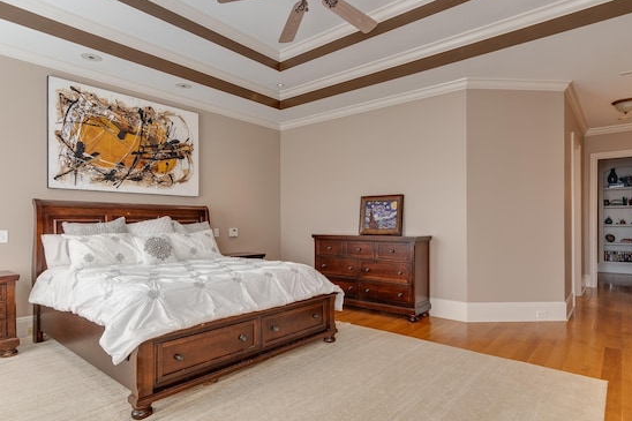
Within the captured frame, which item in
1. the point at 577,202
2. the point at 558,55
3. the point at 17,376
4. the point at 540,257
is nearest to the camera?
the point at 17,376

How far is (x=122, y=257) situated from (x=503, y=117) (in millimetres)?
4357

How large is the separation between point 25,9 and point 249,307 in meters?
2.95

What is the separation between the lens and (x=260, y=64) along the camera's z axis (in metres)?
4.28

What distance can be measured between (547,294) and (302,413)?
347 cm

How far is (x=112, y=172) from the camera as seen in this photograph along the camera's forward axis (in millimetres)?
4168

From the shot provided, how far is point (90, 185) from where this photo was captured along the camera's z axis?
3997 millimetres

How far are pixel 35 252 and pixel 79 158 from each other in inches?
40.4

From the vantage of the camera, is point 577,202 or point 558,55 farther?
point 577,202

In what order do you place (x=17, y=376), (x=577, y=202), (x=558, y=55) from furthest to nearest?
(x=577, y=202) → (x=558, y=55) → (x=17, y=376)

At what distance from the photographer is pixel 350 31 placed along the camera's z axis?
3685mm

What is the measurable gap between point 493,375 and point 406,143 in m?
2.97

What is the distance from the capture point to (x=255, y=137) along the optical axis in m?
5.87

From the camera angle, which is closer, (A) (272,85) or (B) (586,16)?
(B) (586,16)

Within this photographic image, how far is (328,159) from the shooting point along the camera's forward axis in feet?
18.7

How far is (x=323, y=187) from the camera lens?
576 centimetres

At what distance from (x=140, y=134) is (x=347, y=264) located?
9.72 feet

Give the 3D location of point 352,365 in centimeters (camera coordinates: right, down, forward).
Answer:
(29, 122, 296)

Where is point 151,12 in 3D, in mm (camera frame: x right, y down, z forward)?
(-1388, -1674, 3187)

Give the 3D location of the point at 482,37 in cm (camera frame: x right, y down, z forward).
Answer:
(152, -158, 346)

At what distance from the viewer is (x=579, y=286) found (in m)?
5.72

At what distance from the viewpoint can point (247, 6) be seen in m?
3.37

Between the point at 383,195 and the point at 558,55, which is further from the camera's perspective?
the point at 383,195
